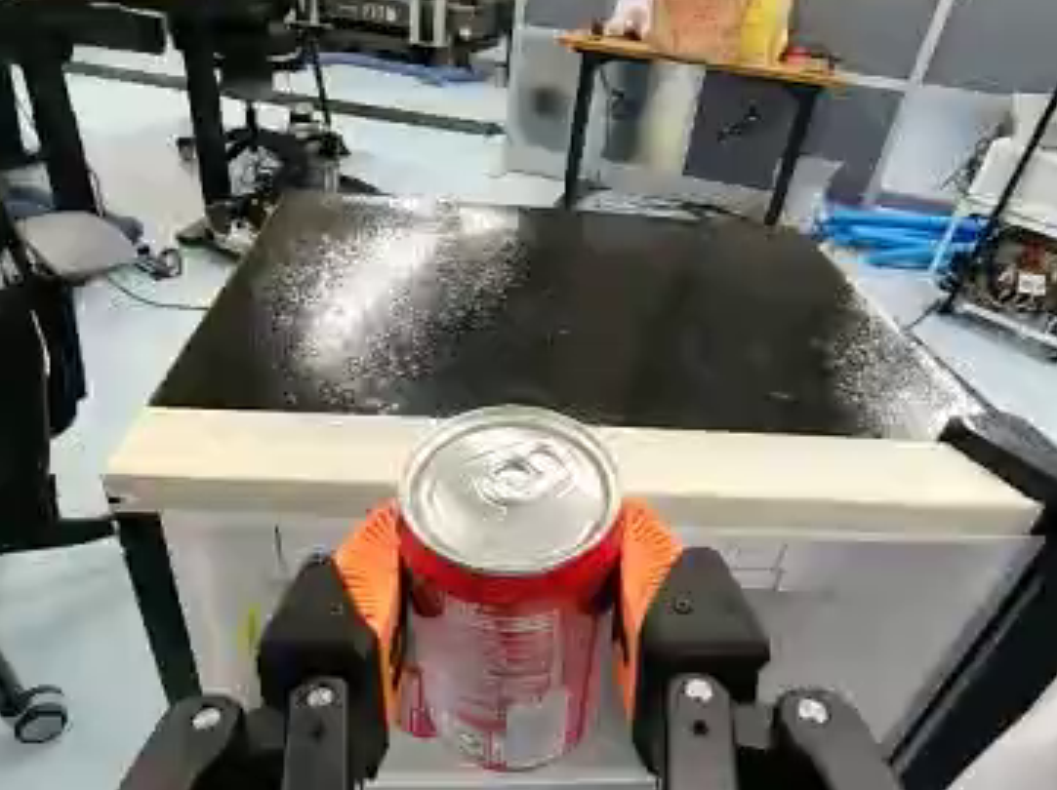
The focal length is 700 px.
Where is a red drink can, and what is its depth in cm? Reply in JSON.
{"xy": [513, 490], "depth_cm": 17.5}
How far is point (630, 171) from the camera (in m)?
3.387
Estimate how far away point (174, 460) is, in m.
0.296
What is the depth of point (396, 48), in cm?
572.4
